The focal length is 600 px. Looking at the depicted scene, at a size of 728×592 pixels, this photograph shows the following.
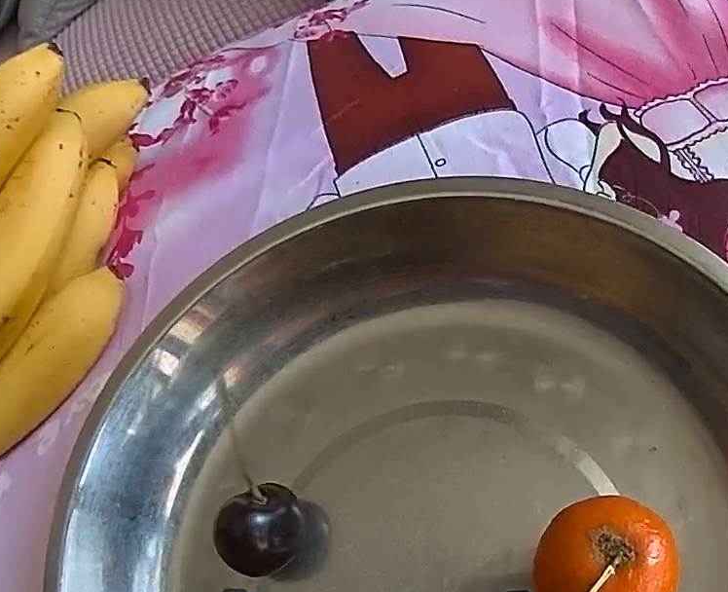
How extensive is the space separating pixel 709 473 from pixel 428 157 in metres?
0.16

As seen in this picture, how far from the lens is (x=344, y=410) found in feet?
0.62

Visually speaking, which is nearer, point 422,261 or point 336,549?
point 336,549

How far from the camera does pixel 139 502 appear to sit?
6.88 inches

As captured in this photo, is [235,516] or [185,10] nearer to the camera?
[235,516]

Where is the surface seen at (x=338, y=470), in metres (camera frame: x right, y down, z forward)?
(-0.008, 0.054, 0.178)

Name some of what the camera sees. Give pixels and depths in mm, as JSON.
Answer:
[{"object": "dark cherry", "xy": [259, 529], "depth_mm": 154}, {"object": "steel bowl", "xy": [185, 334], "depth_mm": 184}]

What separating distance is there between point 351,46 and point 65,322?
0.642 ft

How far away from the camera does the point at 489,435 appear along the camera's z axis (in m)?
0.17

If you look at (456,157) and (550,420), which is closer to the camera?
(550,420)

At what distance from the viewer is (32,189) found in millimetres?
208

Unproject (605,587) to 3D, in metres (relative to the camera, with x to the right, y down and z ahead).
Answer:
(0.054, 0.062, 0.113)

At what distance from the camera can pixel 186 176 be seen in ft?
0.91

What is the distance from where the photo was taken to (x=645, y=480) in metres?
0.15

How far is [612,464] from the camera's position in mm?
157

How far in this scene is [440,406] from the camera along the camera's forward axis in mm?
180

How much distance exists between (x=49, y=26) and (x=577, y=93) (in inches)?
16.26

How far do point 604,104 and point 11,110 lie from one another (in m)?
0.23
